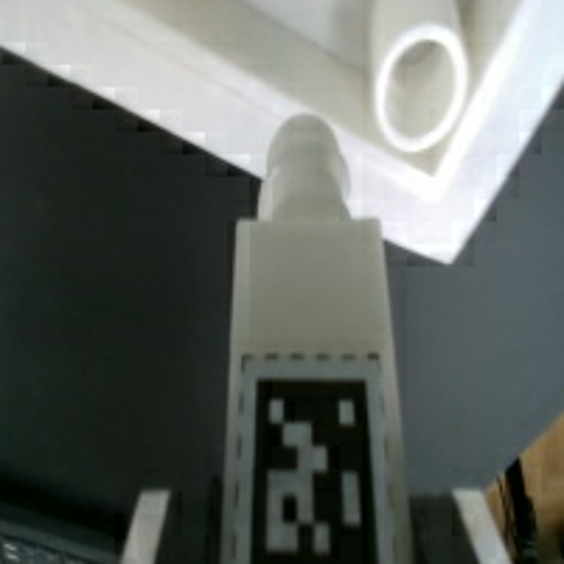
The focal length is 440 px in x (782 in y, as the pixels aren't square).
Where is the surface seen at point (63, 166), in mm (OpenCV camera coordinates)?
(-116, -34, 235)

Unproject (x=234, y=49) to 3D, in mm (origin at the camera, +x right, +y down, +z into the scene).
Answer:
(-18, -50, 171)

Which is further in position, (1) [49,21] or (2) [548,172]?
(2) [548,172]

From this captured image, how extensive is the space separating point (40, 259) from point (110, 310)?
0.044 meters

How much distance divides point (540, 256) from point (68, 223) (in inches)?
10.46

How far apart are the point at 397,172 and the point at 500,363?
0.501 feet

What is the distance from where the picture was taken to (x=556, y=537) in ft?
6.076

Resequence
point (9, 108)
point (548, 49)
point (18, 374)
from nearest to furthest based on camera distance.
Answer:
point (548, 49), point (9, 108), point (18, 374)

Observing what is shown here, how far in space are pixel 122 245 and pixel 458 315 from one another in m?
0.204

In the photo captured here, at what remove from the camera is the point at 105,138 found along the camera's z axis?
225 mm

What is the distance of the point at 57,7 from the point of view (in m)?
0.162

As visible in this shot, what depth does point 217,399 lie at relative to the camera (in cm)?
33.1

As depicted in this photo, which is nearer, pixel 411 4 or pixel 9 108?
pixel 411 4

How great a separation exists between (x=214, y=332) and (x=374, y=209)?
5.29 inches

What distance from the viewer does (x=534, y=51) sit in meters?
0.160

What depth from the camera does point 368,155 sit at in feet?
0.606

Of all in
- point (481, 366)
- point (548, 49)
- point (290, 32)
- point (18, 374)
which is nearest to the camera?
point (548, 49)

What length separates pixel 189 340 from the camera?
0.300m

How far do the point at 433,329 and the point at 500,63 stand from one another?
134 mm

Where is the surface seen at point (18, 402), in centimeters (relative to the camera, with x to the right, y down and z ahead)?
(-20.7, 5.3, 34.7)

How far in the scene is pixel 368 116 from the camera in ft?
0.612

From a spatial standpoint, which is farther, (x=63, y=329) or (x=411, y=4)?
(x=63, y=329)

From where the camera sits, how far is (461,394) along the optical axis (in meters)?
0.311
